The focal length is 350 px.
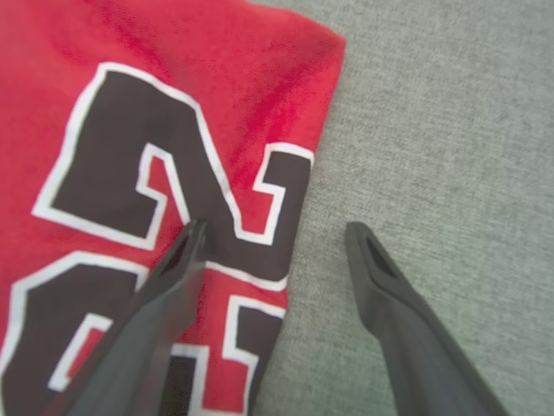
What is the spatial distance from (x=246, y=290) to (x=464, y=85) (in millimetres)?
97

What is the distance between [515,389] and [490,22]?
120 millimetres

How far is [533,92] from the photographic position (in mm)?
116

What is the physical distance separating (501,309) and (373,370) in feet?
0.13

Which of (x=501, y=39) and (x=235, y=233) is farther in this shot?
(x=501, y=39)

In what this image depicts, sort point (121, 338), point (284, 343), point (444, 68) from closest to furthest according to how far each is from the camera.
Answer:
point (121, 338) < point (284, 343) < point (444, 68)

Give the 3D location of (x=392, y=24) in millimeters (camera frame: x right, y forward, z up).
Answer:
(41, 122, 65)

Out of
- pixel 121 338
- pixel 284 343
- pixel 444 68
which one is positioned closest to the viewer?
pixel 121 338

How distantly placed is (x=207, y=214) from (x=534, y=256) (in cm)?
9.6

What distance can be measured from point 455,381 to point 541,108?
0.328 ft

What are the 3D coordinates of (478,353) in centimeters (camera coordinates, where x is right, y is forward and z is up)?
(5.5, 9.6, -4.0)

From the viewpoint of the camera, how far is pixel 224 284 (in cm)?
9.4

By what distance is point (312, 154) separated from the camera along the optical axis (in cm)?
10.5

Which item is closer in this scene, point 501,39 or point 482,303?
point 482,303

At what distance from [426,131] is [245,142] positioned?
0.189 feet

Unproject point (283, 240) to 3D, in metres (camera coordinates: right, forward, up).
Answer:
(0.002, 0.097, -0.009)

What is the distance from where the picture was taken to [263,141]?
0.11 metres

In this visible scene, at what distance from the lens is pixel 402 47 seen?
0.392 feet

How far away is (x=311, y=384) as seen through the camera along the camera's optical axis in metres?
0.09

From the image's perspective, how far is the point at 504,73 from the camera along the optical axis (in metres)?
0.12

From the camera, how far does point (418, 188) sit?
0.349 ft

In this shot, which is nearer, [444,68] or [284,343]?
[284,343]

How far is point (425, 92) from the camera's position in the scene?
11.5 centimetres
